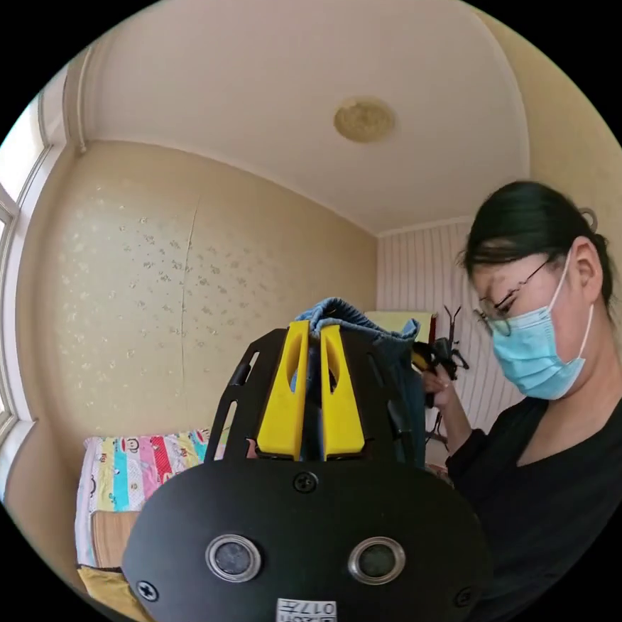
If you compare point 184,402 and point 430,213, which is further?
point 430,213

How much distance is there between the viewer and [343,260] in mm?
2565

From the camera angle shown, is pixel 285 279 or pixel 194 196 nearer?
pixel 194 196

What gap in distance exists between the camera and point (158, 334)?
1.311 meters

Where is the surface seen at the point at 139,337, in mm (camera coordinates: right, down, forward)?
(-1330, 179, 1209)

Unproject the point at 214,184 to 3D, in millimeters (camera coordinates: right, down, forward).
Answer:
(-903, -1197, 1553)

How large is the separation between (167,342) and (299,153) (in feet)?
6.650

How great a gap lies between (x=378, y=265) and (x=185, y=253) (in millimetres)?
2698

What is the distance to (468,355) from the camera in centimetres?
195.4

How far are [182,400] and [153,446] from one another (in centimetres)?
47.2

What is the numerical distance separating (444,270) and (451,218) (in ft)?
2.589

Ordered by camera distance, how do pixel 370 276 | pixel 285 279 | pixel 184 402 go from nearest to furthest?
pixel 184 402
pixel 285 279
pixel 370 276

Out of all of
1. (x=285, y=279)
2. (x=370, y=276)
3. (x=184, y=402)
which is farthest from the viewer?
(x=370, y=276)

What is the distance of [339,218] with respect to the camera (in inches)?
100.21

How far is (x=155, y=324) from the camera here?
1298mm

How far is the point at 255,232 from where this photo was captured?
1.837 m

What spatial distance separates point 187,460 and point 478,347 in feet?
10.241

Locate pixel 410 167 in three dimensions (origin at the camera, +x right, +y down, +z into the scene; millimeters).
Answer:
(978, -1447, 1574)

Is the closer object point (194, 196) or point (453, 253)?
point (194, 196)

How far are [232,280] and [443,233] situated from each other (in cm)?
277.9

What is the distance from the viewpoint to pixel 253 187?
1797mm

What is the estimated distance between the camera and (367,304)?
2880mm

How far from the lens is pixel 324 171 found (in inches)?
72.11
